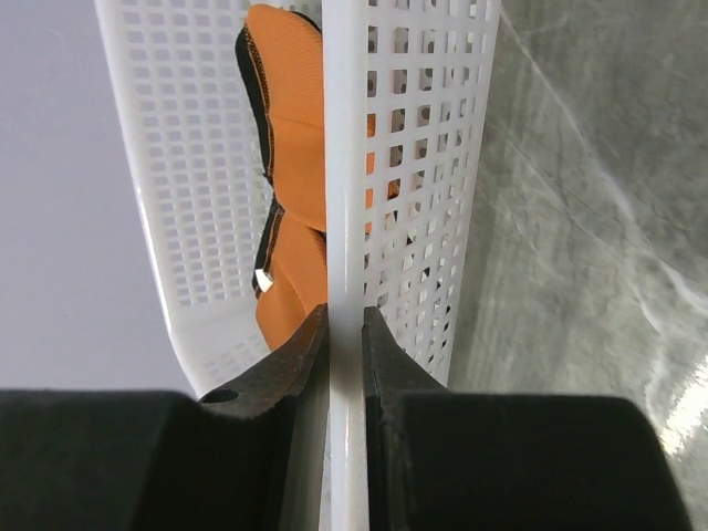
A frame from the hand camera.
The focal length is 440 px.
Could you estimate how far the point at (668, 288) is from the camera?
About 0.145 m.

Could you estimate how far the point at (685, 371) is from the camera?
About 0.147 m.

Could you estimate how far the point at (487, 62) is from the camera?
About 0.175 m.

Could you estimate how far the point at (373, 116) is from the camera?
About 0.125 m.

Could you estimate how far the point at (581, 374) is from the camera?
About 0.180 m.

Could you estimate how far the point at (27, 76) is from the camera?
About 0.308 m.

